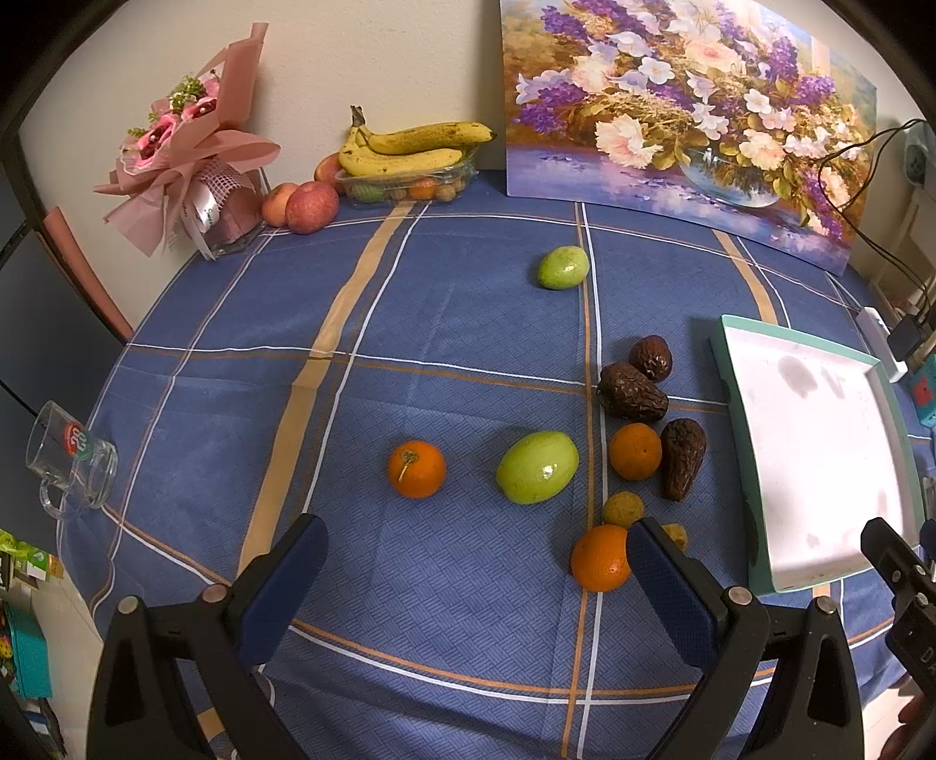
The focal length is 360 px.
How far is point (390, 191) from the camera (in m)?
0.411
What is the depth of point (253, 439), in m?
0.255
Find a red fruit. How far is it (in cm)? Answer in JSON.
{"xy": [313, 204], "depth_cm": 37.6}
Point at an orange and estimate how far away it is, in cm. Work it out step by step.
Pixel: (417, 465)
Endpoints: (387, 469), (445, 469)
Size in the image = 445 − 387 = 58 px
True size ≈ 3.5 cm
Depth = focal length × true size / size in the image = 360 × 3.5 / 58 = 21.7 cm
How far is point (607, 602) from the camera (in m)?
0.183
